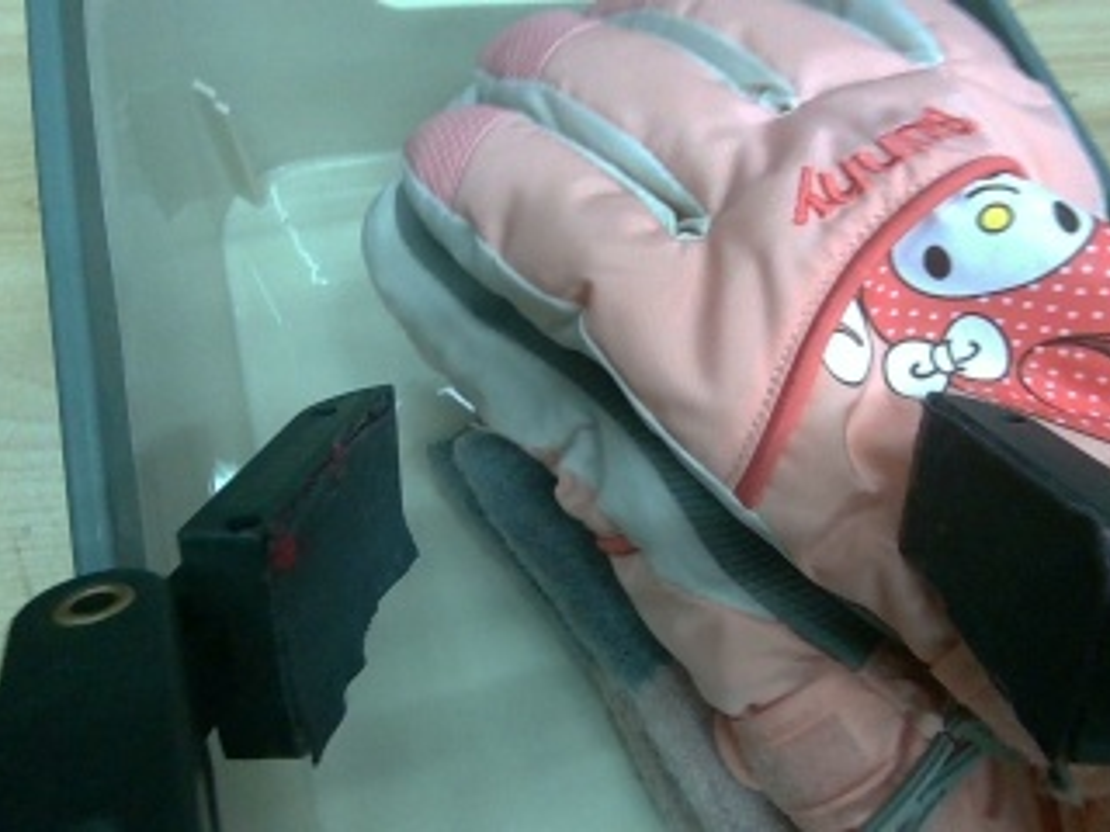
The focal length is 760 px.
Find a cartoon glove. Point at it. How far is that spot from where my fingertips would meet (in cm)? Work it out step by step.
Where the fingertips would meet: at (650, 466), depth ~ 11.4 cm
Cartoon glove: at (750, 192), depth ~ 11.0 cm
Forward = object depth - fingertip depth = 11.0 - 11.4 = -0.4 cm
Right of the fingertips ~ 1.4 cm
Down from the fingertips ~ -4.0 cm
Straight-line distance = sqrt(forward**2 + right**2 + down**2) = sqrt((-0.4)**2 + 1.4**2 + (-4.0)**2) = 4.3 cm
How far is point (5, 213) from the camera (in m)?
0.200
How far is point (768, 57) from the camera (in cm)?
12.2
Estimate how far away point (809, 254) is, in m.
0.105
